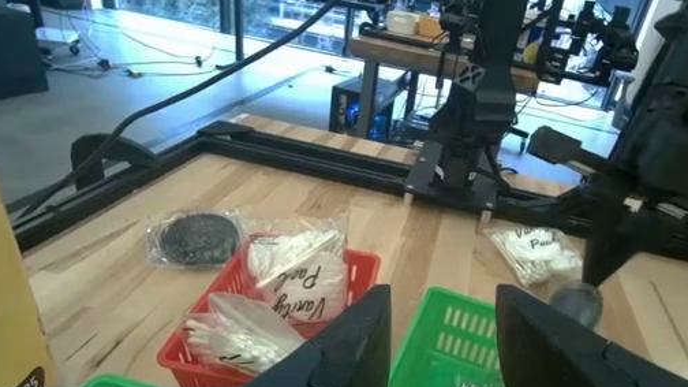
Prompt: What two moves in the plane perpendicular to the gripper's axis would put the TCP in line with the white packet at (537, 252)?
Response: Right: 13.0 cm and down: 13.8 cm

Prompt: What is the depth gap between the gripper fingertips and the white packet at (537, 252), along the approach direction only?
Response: 35.5 cm

